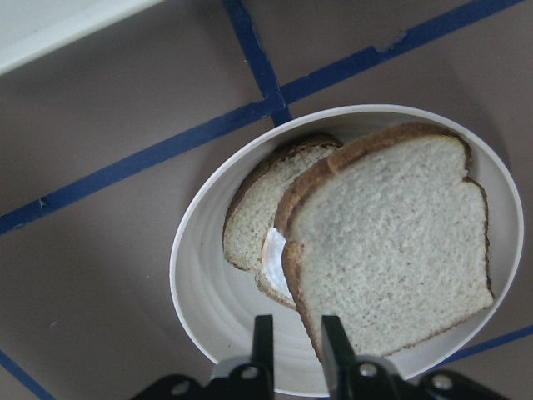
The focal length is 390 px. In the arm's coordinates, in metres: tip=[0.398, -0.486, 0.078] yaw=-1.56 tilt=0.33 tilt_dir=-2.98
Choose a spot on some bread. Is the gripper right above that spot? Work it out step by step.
Bread: pixel (381, 222)
Going straight down, the gripper lands at: (289, 295)
Offset right in the picture: about 0.043 m
Offset up in the picture: about 0.034 m
Picture right, in the arm's axes = (cos(yaw), sin(yaw)) = (cos(-1.56), sin(-1.56)) = (0.011, -1.000)
Picture up, in the arm's axes = (-sin(yaw), cos(yaw)) = (1.000, 0.011)
Move = offset right * picture right + offset up * picture up = 0.043 * (0.011, -1.000) + 0.034 * (1.000, 0.011) = (0.034, -0.043) m
Goal = tip + move = (0.398, -0.486) + (0.034, -0.043) = (0.432, -0.529) m
Length of the move = sqrt(0.034^2 + (-0.043)^2) = 0.055 m
Lined up (within 0.02 m)? 0.055 >= 0.02, so no
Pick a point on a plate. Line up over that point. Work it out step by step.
Plate: pixel (217, 299)
Going straight down, the gripper lands at: (289, 295)
Offset right in the picture: about -0.040 m
Offset up in the picture: about -0.036 m
Picture right, in the arm's axes = (cos(yaw), sin(yaw)) = (cos(-1.56), sin(-1.56)) = (0.011, -1.000)
Picture up, in the arm's axes = (-sin(yaw), cos(yaw)) = (1.000, 0.011)
Move = offset right * picture right + offset up * picture up = -0.040 * (0.011, -1.000) + (-0.036) * (1.000, 0.011) = (-0.036, 0.040) m
Goal = tip + move = (0.398, -0.486) + (-0.036, 0.040) = (0.362, -0.446) m
Length of the move = sqrt((-0.036)^2 + 0.040^2) = 0.054 m
Already lined up (within 0.02 m)? 0.054 >= 0.02, so no
